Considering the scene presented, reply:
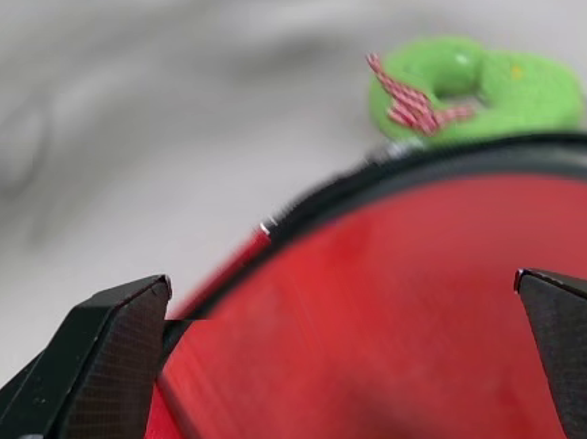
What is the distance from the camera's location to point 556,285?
0.301 feet

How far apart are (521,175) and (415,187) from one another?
0.03 meters

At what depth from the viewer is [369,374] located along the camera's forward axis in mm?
140

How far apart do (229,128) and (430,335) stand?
0.14 meters

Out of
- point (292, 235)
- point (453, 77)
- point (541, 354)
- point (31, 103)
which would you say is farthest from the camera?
point (31, 103)

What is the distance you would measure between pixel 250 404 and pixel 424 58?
0.15 m

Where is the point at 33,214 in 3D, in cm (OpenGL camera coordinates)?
(-11.5, 0.2, -23.4)

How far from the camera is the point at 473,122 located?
0.631 ft

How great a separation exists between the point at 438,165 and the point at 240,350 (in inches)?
3.46

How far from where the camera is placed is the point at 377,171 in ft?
0.59

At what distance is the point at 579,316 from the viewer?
0.08 meters

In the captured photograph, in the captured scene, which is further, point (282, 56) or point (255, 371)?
point (282, 56)

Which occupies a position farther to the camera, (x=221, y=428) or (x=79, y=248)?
(x=79, y=248)

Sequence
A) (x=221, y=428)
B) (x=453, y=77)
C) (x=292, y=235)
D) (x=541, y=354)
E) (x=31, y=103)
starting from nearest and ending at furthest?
(x=541, y=354), (x=221, y=428), (x=292, y=235), (x=453, y=77), (x=31, y=103)

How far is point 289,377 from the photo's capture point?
141mm

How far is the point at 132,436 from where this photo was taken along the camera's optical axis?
0.08 meters

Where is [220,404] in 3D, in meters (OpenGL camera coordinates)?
(-0.019, -0.048, -0.136)

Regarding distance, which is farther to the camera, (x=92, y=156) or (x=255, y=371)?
(x=92, y=156)

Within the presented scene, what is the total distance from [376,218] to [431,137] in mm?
45

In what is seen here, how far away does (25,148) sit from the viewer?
0.878 ft

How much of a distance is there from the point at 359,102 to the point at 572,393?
0.17 m

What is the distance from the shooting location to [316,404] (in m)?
0.14

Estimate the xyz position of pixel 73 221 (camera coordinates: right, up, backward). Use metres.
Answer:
(-0.093, -0.001, -0.226)
